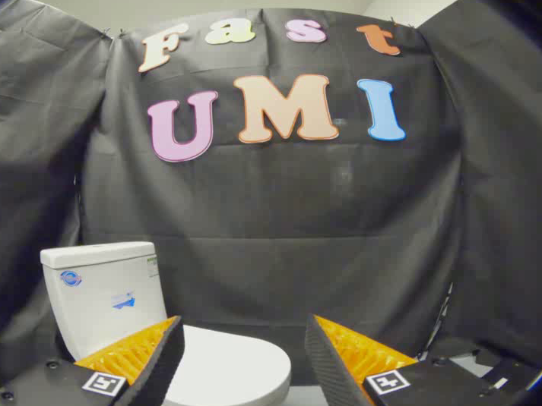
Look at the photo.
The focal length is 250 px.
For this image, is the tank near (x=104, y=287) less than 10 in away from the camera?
no
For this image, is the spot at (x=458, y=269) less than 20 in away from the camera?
no
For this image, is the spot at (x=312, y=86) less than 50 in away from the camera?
yes
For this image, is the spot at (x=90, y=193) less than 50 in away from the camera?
yes
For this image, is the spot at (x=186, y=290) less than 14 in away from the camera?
no
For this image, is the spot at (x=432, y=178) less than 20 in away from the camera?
no
